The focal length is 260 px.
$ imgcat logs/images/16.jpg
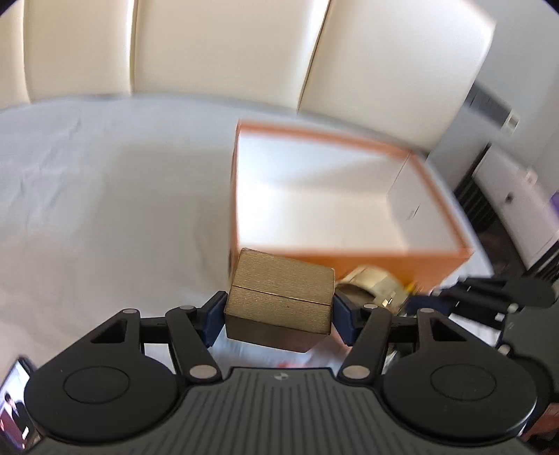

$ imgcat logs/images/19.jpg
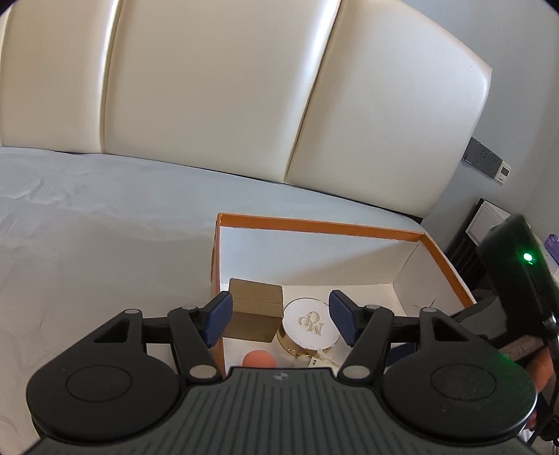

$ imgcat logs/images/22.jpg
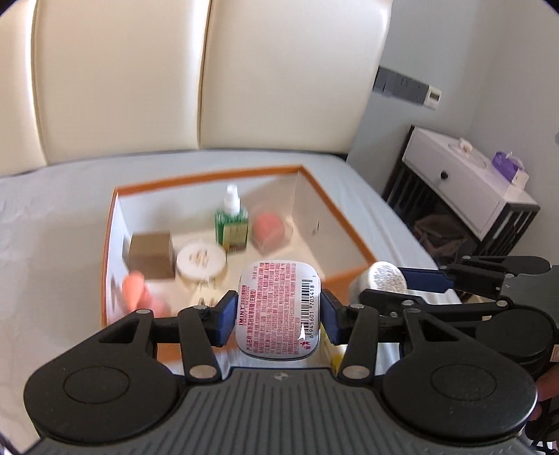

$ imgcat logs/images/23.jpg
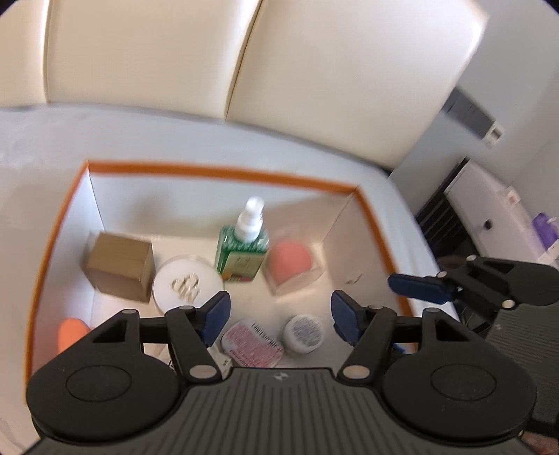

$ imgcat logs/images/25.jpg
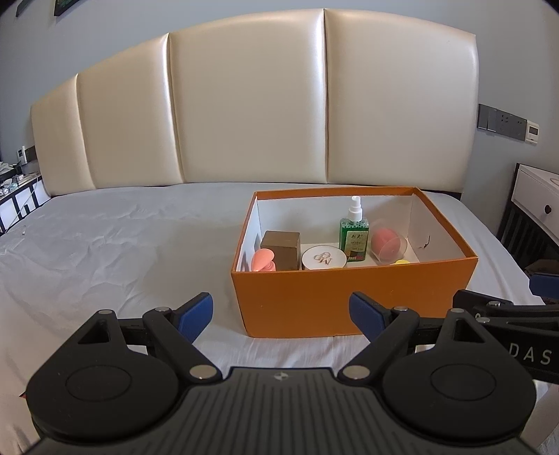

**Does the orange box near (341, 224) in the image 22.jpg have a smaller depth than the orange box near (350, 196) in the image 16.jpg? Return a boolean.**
true

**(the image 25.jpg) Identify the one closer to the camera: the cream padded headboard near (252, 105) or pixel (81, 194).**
cream padded headboard near (252, 105)

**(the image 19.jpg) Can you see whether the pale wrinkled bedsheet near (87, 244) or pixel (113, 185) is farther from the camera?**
pixel (113, 185)

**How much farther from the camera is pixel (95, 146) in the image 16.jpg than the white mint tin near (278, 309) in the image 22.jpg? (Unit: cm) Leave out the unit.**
28

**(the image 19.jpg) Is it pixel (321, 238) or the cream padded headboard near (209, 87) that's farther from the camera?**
cream padded headboard near (209, 87)

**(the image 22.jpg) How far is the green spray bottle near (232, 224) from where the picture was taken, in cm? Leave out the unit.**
35

